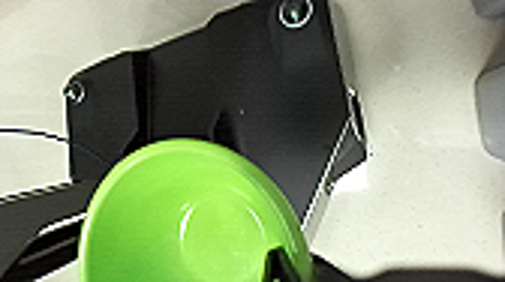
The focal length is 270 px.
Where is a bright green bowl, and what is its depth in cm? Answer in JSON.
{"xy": [190, 214], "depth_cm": 17.1}
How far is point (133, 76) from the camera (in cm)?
59.2
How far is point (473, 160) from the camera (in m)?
0.618
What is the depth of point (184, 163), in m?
0.155
